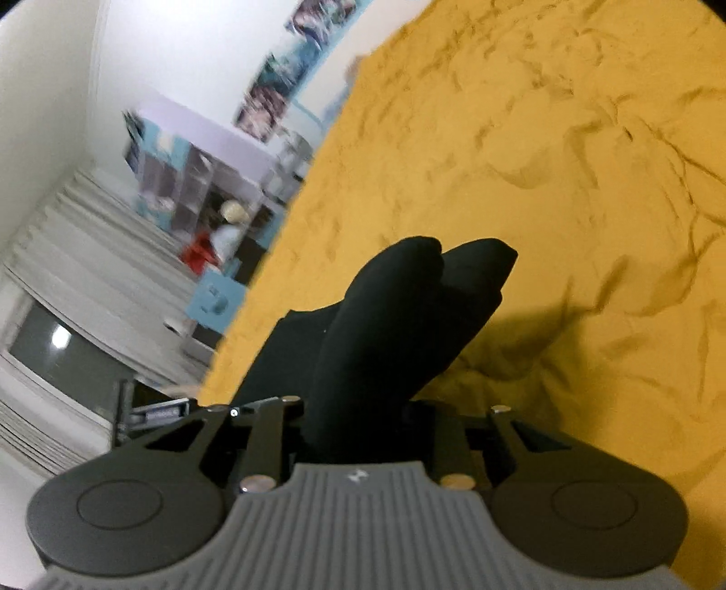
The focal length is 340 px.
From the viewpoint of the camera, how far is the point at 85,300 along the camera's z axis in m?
2.43

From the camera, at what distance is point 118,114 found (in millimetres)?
2042

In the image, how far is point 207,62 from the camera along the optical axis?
163.3 cm

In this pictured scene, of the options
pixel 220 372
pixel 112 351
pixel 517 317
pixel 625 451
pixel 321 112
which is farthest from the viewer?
pixel 112 351

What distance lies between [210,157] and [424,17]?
5.540ft

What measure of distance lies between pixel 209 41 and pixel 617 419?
244.3 cm

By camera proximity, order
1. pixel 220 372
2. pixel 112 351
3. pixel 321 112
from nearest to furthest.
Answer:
pixel 220 372
pixel 321 112
pixel 112 351

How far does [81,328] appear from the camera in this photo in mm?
2349

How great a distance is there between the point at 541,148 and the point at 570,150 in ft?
0.16

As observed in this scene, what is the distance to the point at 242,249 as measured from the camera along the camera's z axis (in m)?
2.49

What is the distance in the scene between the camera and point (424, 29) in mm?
937

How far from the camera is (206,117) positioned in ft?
6.61

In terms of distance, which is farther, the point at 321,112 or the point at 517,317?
the point at 321,112

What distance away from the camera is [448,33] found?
2.705 feet

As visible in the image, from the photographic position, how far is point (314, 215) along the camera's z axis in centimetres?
106.7

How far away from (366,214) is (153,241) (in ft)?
10.51

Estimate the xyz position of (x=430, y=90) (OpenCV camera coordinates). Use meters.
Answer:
(0.218, -0.629, 0.840)

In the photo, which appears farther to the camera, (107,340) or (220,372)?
(107,340)

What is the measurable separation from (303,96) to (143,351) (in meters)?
2.55

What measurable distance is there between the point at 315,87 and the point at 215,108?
80.9cm

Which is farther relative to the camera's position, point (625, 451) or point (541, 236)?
point (541, 236)

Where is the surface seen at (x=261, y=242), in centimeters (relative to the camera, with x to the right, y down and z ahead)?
(-69.8, -43.1, 234.3)

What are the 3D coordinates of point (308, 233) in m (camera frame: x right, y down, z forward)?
(-0.153, -0.211, 1.023)
